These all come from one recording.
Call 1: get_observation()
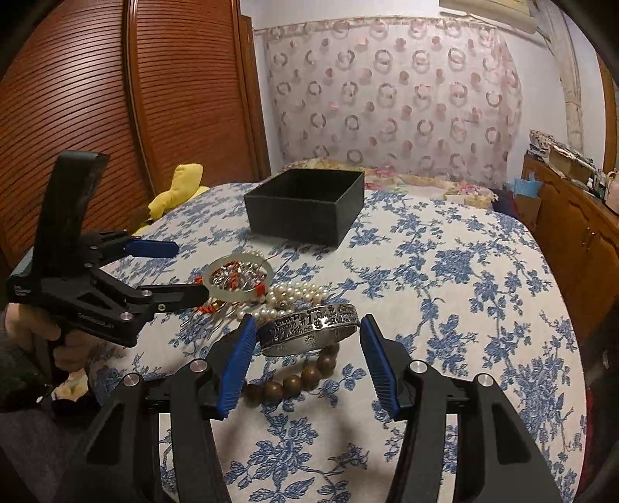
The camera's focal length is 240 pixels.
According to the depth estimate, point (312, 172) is 36.7 cm from the camera.
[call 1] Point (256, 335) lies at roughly 11.9 cm from the camera.
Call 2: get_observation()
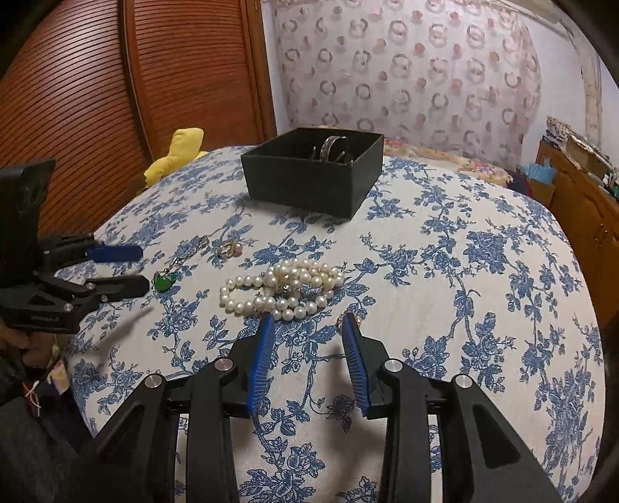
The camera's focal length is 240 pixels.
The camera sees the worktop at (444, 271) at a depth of 16.8 cm.
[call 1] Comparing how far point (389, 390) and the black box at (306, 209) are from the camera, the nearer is point (389, 390).
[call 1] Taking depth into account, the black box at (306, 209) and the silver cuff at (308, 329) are 17.8 cm apart.
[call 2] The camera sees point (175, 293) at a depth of 17.8 cm.
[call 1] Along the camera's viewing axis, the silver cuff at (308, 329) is 11.2 cm out.
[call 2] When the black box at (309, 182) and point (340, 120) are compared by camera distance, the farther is point (340, 120).
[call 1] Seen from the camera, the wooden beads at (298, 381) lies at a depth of 14.4 cm.
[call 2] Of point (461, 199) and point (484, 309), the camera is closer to point (484, 309).
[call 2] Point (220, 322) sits 15.5 cm from the camera.
